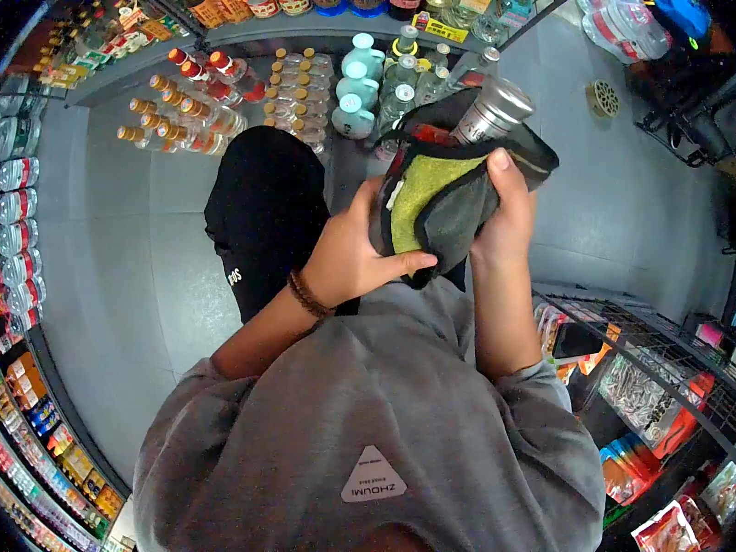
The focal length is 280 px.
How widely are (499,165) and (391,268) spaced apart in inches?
5.26

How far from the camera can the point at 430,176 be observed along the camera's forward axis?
6.41 inches

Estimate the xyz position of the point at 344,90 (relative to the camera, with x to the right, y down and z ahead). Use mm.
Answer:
(-54, -414, 530)

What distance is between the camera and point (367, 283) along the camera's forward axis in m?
0.262

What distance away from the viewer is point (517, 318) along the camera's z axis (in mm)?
261

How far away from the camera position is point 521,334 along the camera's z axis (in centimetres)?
27.1

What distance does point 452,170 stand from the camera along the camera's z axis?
0.514ft

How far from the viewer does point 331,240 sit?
261 mm

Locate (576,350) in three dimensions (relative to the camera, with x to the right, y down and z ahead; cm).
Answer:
(50.8, 17.8, 53.4)

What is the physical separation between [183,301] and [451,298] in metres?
0.828

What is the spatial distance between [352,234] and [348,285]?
0.047 metres

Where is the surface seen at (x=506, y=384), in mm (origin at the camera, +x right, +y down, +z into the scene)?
(159, 124, 280)

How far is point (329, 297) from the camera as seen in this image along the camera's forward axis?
0.266 m

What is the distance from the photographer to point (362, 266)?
0.256 meters

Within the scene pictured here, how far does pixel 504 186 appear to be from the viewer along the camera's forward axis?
0.168m
